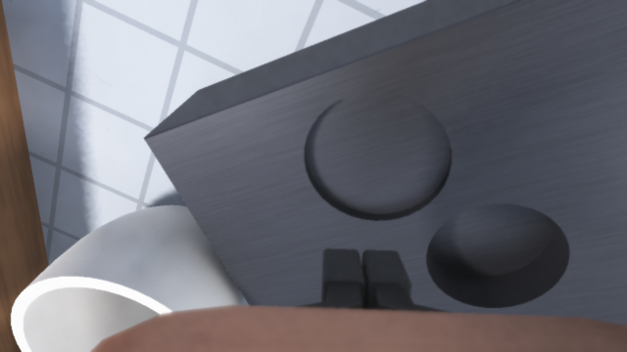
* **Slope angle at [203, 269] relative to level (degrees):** 84
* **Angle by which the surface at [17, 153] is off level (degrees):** 90
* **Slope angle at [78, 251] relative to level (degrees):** 88
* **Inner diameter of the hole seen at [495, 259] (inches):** 2
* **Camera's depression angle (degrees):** 58
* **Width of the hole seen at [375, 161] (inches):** 2
